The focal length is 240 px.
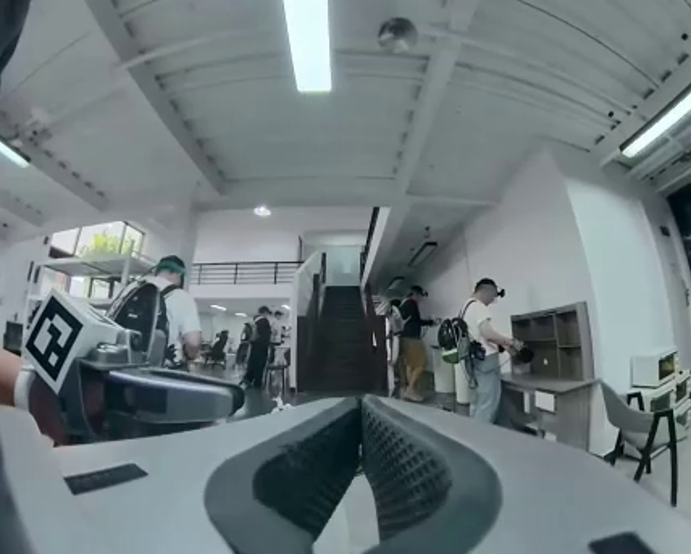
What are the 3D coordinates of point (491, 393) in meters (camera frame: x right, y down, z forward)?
(1.371, 1.108, 1.960)

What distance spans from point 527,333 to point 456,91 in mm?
2419

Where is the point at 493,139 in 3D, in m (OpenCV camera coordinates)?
(1.484, -1.402, 2.039)

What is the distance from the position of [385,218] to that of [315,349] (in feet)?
11.429

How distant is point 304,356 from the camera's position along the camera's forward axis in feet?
15.709

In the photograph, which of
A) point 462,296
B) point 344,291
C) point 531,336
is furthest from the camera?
point 344,291

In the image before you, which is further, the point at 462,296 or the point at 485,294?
the point at 462,296

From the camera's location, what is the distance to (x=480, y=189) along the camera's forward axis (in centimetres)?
283.4

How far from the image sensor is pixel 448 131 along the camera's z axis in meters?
2.027

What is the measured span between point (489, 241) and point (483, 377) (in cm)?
188.3

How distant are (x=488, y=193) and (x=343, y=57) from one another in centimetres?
240.7

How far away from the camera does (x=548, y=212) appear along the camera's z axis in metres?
1.926

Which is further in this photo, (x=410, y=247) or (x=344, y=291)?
(x=344, y=291)

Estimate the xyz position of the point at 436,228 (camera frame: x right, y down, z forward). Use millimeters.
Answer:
(1593, -852, 4057)

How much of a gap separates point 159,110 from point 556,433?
4.018m

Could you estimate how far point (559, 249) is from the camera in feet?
5.918

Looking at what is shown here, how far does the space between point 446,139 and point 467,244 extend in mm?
1990

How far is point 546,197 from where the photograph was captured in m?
1.929

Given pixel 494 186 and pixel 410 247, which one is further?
pixel 410 247

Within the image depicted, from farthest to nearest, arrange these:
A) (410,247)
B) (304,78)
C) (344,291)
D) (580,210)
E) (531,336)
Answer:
(344,291) > (410,247) > (531,336) > (580,210) > (304,78)

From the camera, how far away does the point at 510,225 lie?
2541 mm

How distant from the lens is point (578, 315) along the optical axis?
57.91 inches

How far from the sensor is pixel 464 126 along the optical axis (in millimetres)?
1942
